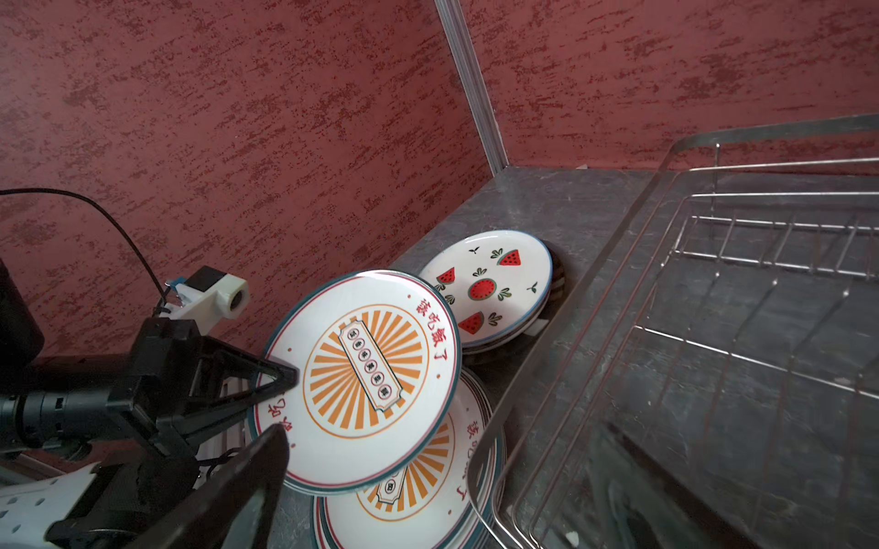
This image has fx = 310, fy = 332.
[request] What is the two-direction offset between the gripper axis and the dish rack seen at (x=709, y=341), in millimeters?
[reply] 256 mm right, 98 mm down.
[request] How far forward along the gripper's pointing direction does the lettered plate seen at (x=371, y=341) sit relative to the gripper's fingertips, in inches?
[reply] 6.4 in.
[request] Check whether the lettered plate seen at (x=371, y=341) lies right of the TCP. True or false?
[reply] False.
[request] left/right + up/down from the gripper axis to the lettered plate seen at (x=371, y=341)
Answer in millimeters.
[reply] 55 mm left, 96 mm down.
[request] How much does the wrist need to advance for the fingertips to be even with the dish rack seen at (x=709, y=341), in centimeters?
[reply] 15.9 cm.
